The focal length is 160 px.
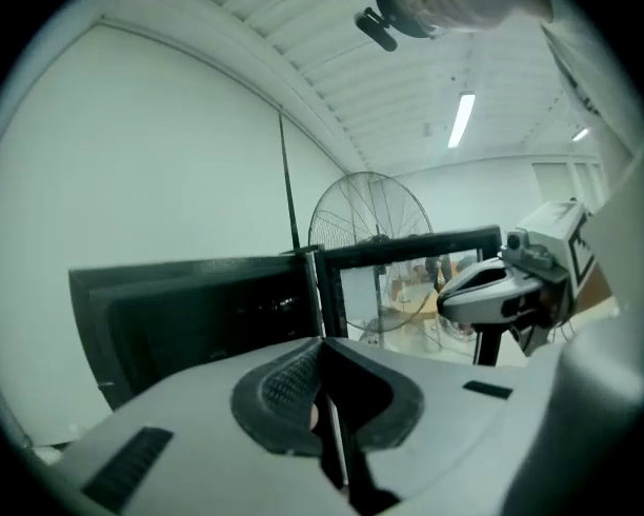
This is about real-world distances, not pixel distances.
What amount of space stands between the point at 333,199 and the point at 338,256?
1.457ft

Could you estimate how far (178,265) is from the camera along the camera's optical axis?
5.67 inches

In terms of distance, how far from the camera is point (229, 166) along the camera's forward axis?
0.791m

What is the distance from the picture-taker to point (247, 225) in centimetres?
88.0

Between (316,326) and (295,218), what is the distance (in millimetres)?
1057

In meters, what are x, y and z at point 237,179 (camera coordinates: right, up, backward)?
(-0.512, 0.477, -0.834)

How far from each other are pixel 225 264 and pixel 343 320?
9.72 inches

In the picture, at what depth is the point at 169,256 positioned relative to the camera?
50.7 cm

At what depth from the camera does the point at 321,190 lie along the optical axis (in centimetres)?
178.9

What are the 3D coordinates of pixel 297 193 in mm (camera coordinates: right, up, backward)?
(-218, 576, -1338)

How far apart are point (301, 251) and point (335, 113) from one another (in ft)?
7.797

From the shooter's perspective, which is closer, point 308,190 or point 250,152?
point 250,152

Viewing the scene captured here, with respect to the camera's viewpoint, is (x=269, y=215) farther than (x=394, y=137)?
No

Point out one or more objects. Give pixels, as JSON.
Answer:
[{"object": "fridge", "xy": [189, 314]}]

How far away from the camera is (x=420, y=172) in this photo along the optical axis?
9.520ft

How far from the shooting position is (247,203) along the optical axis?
89.2cm

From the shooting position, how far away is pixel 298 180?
138.2 centimetres
